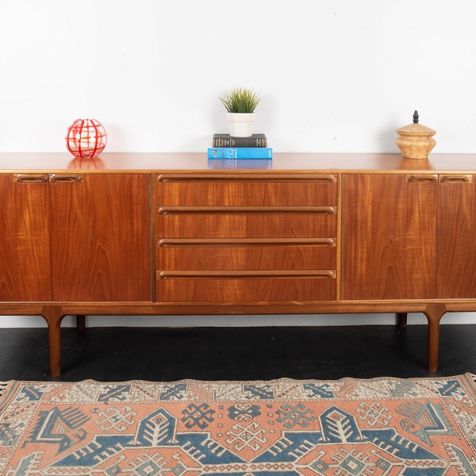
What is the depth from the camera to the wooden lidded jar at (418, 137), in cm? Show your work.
Opposite edges: (416, 110), (416, 159)
Actual span across the view ≈ 21.4 cm
Span in the image = 159 - 110 = 49 px
Focal length ≈ 700 px
Distance = focal length * actual span / span in the image = 700 * 21.4 / 49 = 305.7 cm
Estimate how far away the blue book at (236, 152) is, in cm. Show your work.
Opposite edges: (207, 153), (272, 153)
Actual span across the view ≈ 28.5 cm
Span in the image = 272 - 207 = 65 px
Distance = focal length * actual span / span in the image = 700 * 28.5 / 65 = 306.9 cm
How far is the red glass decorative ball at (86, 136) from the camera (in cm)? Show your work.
Opposite edges: (65, 138), (107, 138)
Actual span across the view ≈ 18.2 cm
Span in the image = 107 - 65 = 42 px
Distance = focal length * actual span / span in the image = 700 * 18.2 / 42 = 303.3 cm
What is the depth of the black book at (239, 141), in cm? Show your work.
Opposite edges: (212, 140), (266, 140)
Actual span across the view ≈ 23.8 cm
Span in the image = 266 - 212 = 54 px
Distance = focal length * actual span / span in the image = 700 * 23.8 / 54 = 308.5 cm
